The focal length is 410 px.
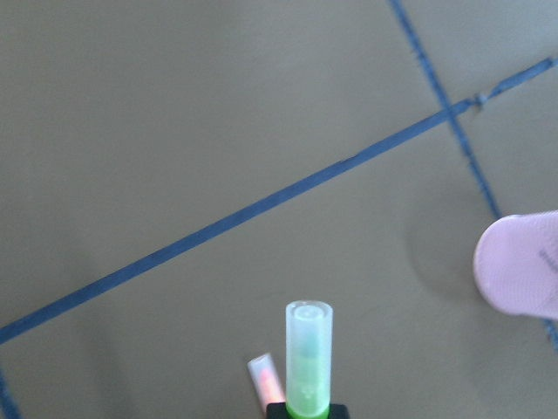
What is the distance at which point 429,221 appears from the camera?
0.345 m

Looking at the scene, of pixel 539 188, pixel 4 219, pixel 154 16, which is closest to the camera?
pixel 4 219

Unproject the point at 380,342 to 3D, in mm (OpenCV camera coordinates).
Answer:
(81, 105, 326)

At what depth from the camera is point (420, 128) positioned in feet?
1.159

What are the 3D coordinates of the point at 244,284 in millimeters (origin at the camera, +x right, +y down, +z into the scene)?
(-27, 56, 315)

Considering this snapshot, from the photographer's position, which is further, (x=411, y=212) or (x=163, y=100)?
(x=411, y=212)

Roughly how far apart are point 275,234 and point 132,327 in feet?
0.419

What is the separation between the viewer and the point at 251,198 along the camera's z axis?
324 mm

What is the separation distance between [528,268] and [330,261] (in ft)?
0.479

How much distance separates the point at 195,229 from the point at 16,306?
0.137 meters

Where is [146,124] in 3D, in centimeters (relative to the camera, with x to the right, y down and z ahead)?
(-10.4, -6.8, 31.7)

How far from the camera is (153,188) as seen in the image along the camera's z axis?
1.025ft

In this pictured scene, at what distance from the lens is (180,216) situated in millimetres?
313

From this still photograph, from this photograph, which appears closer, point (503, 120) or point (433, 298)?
point (433, 298)

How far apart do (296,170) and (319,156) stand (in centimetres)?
2.4

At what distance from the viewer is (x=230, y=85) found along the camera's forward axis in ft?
1.086

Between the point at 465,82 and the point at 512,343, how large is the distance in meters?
0.232

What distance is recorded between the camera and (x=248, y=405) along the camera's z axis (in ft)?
1.001

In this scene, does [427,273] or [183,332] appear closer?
[183,332]

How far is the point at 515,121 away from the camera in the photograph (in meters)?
0.370

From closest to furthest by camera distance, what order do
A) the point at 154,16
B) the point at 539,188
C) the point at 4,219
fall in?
the point at 4,219 → the point at 154,16 → the point at 539,188

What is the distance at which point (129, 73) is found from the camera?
0.319 m

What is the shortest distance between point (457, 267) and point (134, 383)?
0.893ft
